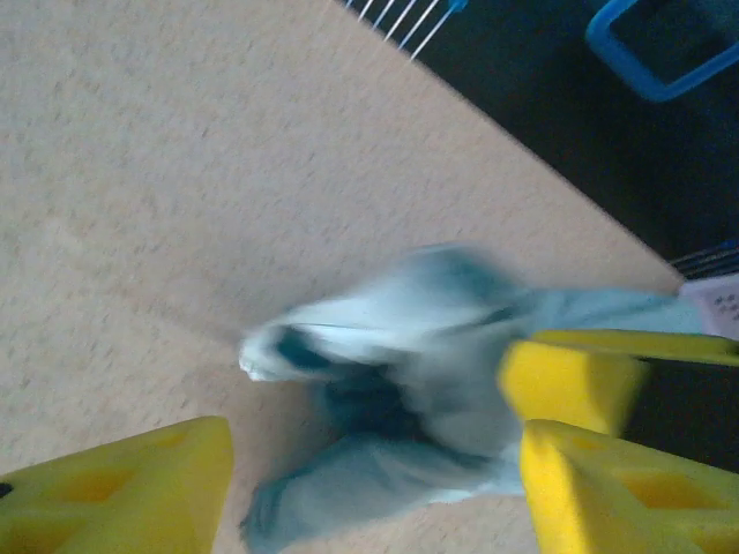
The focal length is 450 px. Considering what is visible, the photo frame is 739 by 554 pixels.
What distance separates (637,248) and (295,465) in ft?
1.919

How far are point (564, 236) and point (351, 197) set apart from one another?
0.307 metres

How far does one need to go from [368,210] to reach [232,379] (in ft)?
0.654

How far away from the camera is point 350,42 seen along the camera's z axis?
1.585 ft

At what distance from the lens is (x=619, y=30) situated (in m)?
0.438

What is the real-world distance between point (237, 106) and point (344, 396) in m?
0.264

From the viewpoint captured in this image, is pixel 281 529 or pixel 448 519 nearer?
pixel 281 529

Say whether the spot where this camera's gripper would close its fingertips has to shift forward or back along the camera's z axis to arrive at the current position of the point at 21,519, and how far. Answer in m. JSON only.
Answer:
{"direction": "back", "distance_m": 0.035}

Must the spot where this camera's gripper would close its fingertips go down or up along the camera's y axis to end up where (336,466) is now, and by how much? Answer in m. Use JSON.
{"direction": "down", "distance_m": 0.101}

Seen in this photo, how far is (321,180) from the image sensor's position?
41.3 centimetres

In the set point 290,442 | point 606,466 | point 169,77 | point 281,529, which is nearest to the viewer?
point 606,466

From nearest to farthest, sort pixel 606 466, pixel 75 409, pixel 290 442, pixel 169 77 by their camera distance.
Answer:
pixel 606 466, pixel 75 409, pixel 290 442, pixel 169 77

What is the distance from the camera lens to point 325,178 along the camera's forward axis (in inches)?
16.37

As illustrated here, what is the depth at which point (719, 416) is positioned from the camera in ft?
0.300

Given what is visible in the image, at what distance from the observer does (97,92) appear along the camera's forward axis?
33.6cm

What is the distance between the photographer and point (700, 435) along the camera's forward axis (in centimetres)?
9.3

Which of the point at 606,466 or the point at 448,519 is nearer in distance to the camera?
the point at 606,466

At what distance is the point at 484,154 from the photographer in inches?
21.32

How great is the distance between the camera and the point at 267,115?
40.4 cm

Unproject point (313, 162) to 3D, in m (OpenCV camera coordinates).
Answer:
(-0.052, -0.105, 0.415)

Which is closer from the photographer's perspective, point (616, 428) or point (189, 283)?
point (616, 428)

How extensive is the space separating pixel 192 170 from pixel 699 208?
618mm

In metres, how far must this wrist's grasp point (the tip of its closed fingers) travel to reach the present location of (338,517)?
0.252

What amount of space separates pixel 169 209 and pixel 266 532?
9.48 inches

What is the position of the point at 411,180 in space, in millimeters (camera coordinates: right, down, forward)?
(44, -100, 469)

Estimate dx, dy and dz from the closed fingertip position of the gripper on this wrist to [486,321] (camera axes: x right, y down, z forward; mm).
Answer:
(65, -9, 162)

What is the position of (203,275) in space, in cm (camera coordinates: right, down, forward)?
(-12.4, -0.1, 33.6)
